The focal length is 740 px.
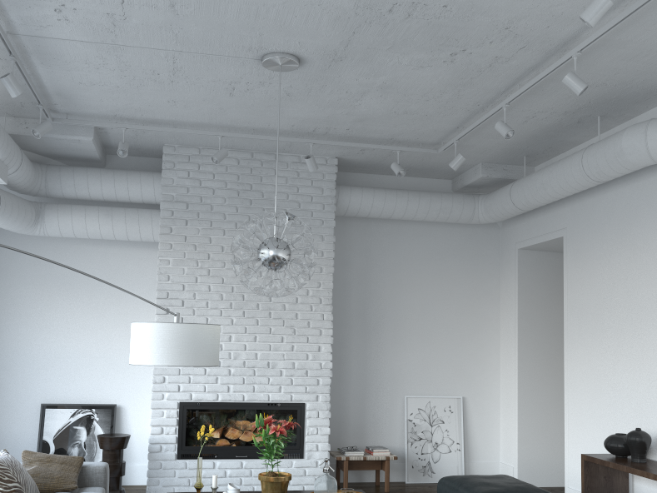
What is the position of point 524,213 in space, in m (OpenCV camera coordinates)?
(2.02, -0.34, 7.61)

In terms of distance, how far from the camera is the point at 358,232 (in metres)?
7.82

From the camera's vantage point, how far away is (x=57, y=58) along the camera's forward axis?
4.95 metres

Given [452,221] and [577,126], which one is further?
[452,221]

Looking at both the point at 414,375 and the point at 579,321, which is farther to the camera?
the point at 414,375

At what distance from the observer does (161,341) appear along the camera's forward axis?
11.2ft

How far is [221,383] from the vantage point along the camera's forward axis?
675 cm

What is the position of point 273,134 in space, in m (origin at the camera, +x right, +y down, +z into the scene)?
(-0.48, -0.99, 6.56)

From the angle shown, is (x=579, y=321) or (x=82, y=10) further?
(x=579, y=321)

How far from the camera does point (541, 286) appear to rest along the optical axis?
304 inches

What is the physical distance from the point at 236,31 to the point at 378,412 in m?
4.50

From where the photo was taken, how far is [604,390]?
19.6 ft

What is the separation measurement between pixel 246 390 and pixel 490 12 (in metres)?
4.10

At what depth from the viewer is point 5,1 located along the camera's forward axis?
4138 millimetres

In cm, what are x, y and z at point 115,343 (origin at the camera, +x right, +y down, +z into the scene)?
(-208, 95, 719)

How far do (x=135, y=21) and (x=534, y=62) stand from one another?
2.48 metres

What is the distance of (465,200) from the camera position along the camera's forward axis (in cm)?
760

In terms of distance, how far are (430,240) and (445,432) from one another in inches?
80.5

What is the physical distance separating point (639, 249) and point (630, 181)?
0.56 meters

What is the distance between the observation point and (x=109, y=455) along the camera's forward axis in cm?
623

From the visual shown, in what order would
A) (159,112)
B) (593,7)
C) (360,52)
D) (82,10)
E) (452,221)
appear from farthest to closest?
(452,221) → (159,112) → (360,52) → (82,10) → (593,7)

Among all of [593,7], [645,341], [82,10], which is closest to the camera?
[593,7]

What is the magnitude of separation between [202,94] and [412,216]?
9.12ft
